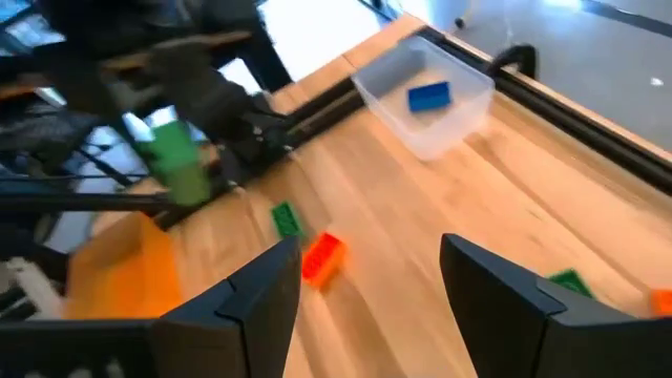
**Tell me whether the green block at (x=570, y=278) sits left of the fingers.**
no

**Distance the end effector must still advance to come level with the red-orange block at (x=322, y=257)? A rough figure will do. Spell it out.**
two hundred sixty-two millimetres

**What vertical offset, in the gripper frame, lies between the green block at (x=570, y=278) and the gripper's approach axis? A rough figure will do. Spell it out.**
down by one hundred thirty millimetres

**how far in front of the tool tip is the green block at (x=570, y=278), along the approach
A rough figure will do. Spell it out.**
one hundred sixty-six millimetres

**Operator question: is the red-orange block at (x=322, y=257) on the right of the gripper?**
no

